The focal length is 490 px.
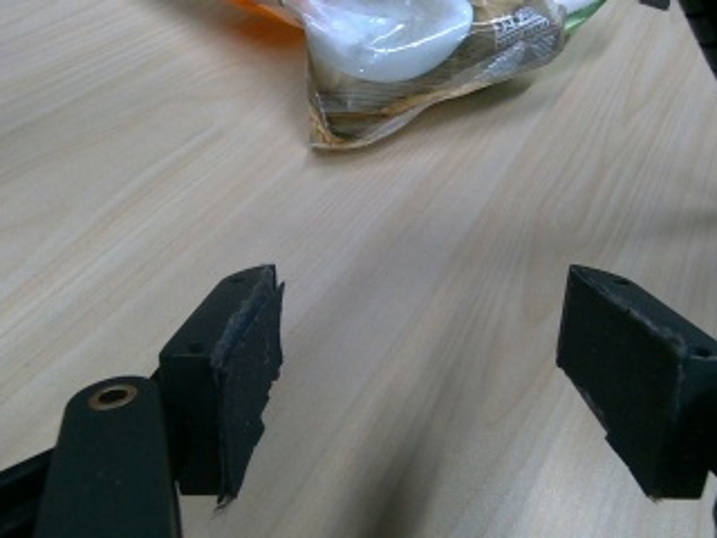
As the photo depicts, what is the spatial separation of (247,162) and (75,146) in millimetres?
72

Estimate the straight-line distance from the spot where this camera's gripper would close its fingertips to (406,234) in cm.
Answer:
8.2

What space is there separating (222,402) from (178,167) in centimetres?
15.8

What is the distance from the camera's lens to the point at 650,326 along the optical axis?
0.07m

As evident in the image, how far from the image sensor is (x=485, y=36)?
0.22 metres

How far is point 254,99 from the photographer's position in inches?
9.31

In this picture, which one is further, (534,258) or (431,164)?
(431,164)

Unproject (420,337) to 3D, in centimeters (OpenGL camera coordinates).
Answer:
(2.1, -2.3, -16.5)

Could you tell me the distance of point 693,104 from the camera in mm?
267

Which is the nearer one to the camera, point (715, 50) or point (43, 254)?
point (715, 50)

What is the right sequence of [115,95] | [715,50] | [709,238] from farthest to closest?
[115,95] → [709,238] → [715,50]

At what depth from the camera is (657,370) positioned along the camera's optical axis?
0.07 m

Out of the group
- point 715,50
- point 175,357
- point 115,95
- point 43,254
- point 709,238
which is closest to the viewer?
point 175,357

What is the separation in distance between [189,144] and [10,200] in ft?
0.23

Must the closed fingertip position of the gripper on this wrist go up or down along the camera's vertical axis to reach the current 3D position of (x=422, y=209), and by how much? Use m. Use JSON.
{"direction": "up", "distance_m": 0.032}

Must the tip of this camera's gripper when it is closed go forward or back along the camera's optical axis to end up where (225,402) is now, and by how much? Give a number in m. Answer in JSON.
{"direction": "back", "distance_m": 0.042}

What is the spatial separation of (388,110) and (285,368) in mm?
123

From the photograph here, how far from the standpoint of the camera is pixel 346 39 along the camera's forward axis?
20.7 cm

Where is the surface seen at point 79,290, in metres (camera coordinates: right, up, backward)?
(-0.094, -0.007, -0.167)

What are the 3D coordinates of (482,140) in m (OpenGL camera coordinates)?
(0.060, 0.062, -0.231)

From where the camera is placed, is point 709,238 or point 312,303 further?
point 709,238

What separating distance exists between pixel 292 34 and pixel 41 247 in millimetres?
176

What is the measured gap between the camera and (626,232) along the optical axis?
202 mm

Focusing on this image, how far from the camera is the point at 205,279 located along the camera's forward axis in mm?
173

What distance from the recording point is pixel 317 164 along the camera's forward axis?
0.698 feet

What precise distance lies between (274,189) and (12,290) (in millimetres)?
97

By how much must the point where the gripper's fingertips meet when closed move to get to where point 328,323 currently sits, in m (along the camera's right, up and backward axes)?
(-0.025, -0.011, -0.053)
